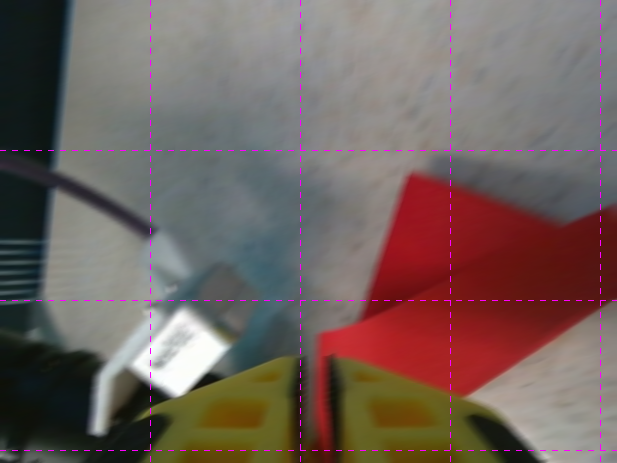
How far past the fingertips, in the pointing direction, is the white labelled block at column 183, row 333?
3.5cm
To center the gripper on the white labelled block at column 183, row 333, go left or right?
left
